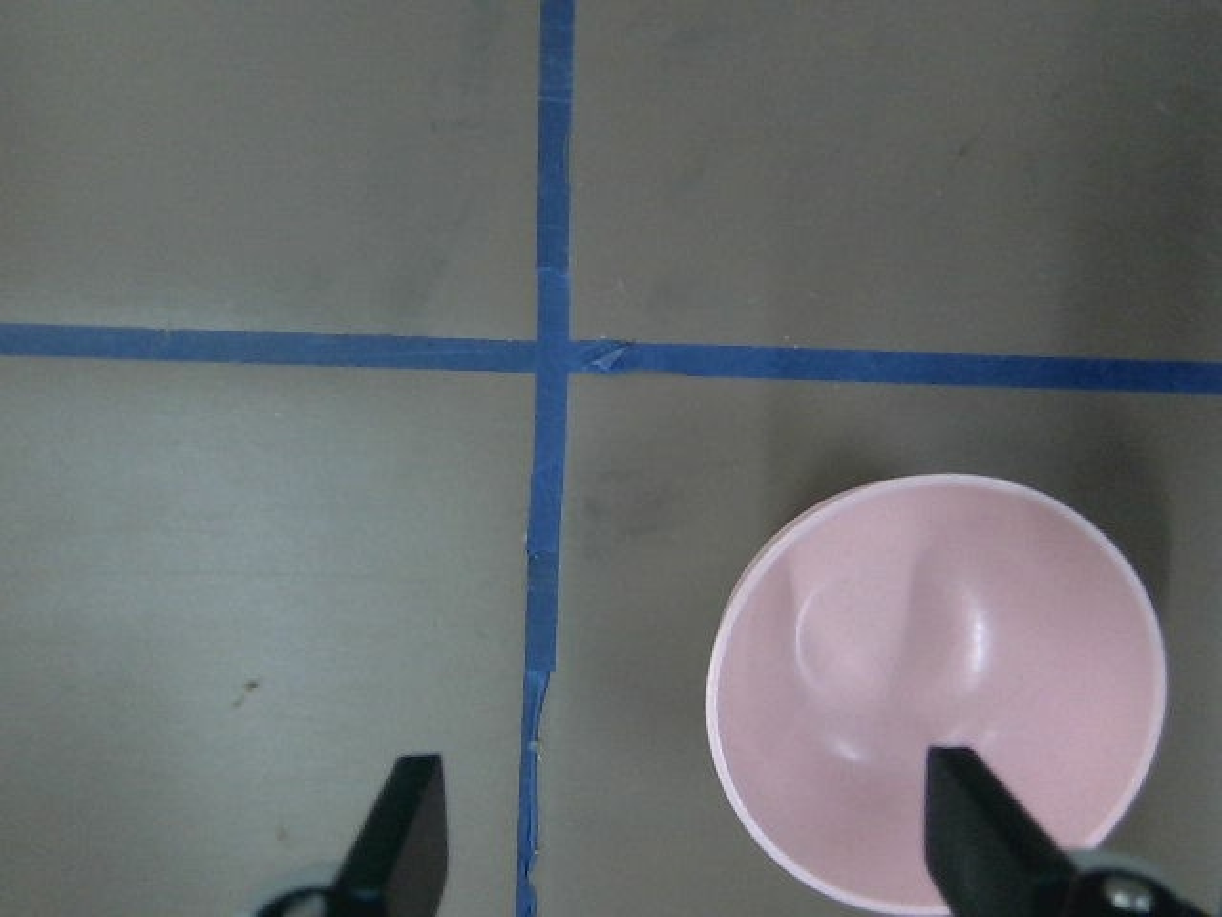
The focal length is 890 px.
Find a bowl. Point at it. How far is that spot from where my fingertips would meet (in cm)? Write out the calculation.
Where the fingertips would meet: pixel (680, 780), depth ~ 16.0 cm
Bowl: pixel (936, 690), depth ~ 28.4 cm
Forward = object depth - fingertip depth = 28.4 - 16.0 = 12.4 cm
Right of the fingertips ~ 9.1 cm
Down from the fingertips ~ 1.6 cm
Distance = sqrt(forward**2 + right**2 + down**2) = sqrt(12.4**2 + 9.1**2 + 1.6**2) = 15.5 cm
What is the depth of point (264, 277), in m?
0.270
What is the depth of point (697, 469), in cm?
27.9
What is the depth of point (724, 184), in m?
0.268
